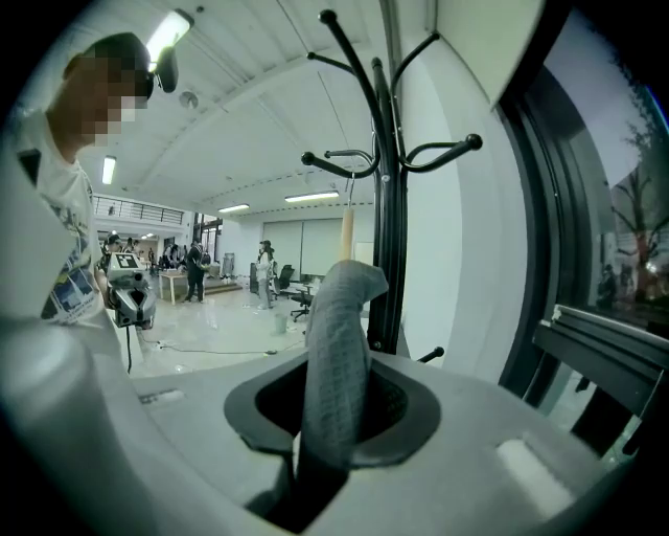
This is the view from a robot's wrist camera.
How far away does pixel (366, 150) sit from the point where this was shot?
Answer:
Approximately 202.5 cm.
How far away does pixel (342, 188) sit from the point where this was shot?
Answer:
Approximately 324.6 cm.
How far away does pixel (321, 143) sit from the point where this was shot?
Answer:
Approximately 193.0 cm.
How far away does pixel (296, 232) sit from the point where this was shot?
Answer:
Approximately 444.8 cm.
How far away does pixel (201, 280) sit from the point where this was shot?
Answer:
Approximately 318.4 cm.
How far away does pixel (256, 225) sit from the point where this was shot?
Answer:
Approximately 458.4 cm.
